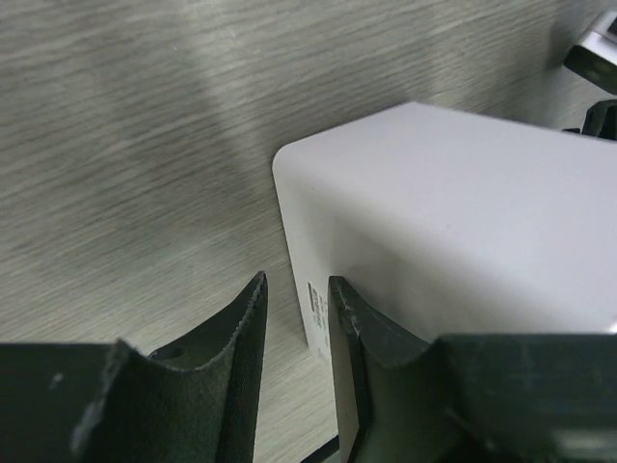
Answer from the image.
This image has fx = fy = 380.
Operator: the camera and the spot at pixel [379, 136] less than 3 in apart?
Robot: no
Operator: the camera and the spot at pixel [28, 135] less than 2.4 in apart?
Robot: no
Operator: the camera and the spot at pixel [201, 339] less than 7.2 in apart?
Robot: yes
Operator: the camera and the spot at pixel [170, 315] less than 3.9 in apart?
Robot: no
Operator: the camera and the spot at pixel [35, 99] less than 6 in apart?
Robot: yes
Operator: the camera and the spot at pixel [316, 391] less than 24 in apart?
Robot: yes
